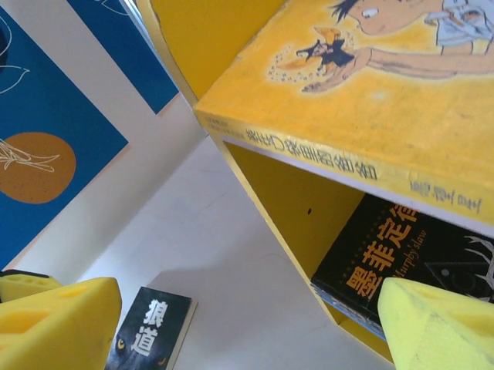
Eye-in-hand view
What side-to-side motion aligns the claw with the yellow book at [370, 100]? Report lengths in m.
Right by 0.043 meters.
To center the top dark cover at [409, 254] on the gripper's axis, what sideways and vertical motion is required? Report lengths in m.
Right by 0.156 meters, down by 0.120 meters.
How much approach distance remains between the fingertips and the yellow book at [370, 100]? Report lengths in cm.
4.1 centimeters.
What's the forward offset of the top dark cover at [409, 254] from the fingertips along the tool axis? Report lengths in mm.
163 millimeters.
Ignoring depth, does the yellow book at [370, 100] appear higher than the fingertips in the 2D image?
Yes.
